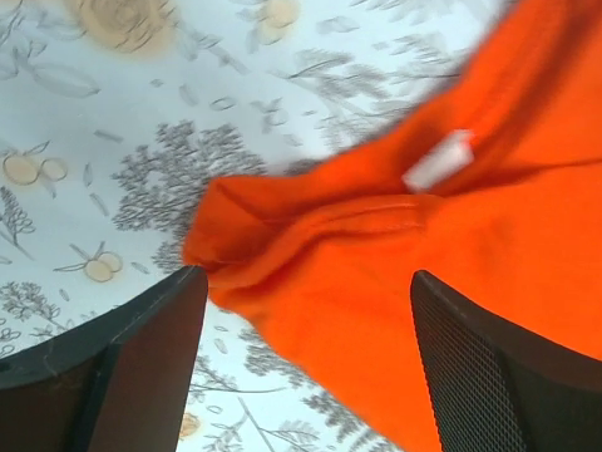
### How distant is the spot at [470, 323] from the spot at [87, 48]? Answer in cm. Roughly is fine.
Roughly 14 cm.

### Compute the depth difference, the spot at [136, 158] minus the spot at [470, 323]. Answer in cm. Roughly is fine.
It's 8 cm deeper.

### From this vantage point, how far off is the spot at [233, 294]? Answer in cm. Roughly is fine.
20 cm from the camera.

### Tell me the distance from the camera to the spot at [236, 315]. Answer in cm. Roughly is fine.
22 cm or so.

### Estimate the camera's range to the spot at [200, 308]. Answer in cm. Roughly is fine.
The camera is 15 cm from the spot at [200, 308].

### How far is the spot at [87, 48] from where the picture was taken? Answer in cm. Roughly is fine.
Looks like 16 cm.

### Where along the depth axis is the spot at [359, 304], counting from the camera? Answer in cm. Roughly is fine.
Looks like 20 cm.

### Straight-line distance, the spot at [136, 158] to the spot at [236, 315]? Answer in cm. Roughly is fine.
Somewhere around 8 cm.

